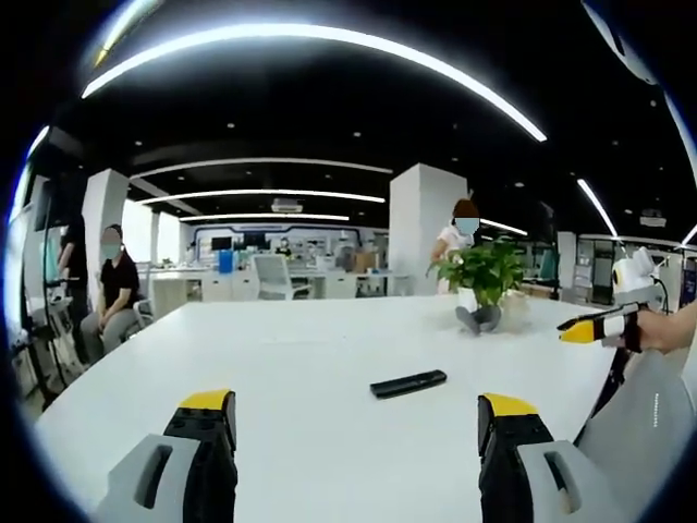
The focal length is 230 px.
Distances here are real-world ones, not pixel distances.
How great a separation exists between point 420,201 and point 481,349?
2.871m

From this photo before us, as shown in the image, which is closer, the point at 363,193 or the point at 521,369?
the point at 521,369

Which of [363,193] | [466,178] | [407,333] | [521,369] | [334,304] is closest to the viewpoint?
[521,369]

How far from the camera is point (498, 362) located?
0.449 m

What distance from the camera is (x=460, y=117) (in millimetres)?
1814

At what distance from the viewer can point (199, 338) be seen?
53.0 cm

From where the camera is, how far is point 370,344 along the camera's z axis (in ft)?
1.942

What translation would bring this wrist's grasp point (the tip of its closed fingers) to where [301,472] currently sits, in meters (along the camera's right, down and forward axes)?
(-0.063, 0.162, 0.059)

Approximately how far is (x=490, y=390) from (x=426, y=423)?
158mm

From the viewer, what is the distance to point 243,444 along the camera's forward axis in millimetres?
210

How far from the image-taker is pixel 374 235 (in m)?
5.318

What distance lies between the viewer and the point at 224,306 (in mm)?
924

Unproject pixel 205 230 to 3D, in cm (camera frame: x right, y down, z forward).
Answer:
(-374.0, -121.5, 453.5)

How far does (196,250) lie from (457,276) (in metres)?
5.593

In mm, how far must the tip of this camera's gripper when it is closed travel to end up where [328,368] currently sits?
358

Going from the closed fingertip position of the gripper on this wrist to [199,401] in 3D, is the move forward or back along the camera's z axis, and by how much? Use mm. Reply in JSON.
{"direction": "back", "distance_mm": 47}

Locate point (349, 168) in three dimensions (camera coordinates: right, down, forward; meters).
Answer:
(-0.193, -1.893, 3.546)

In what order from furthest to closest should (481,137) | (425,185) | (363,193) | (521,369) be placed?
(363,193) > (425,185) > (481,137) > (521,369)

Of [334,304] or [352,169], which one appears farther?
[352,169]

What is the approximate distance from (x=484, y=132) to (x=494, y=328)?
2.474 m

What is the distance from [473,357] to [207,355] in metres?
0.640

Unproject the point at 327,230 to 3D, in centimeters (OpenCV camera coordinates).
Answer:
(-75.6, -114.6, 511.7)

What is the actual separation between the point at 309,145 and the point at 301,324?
2.745m

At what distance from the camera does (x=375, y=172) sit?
372.9 cm

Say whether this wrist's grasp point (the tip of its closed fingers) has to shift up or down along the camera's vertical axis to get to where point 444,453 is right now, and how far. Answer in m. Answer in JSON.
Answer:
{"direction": "down", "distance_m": 0.163}

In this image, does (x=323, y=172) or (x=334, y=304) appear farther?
(x=323, y=172)

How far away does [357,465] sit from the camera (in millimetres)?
201
